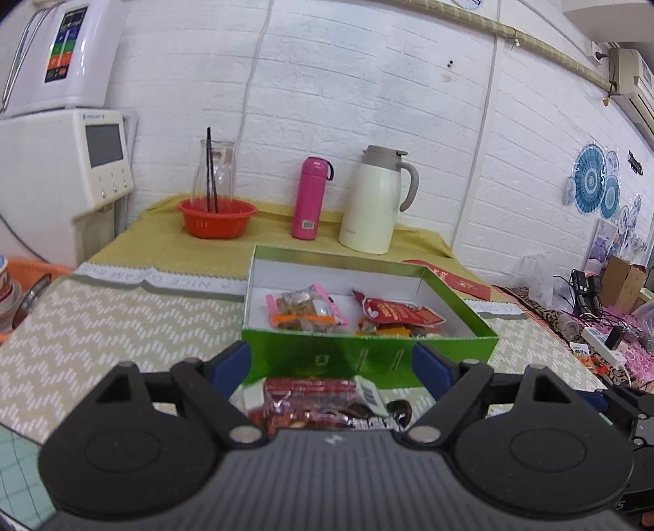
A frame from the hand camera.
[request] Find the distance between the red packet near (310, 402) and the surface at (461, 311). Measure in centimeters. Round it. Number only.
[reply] 26
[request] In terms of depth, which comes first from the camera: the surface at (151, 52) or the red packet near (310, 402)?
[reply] red packet near (310, 402)
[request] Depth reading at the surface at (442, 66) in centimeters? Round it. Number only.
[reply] 69
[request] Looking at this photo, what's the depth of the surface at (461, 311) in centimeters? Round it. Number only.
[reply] 39
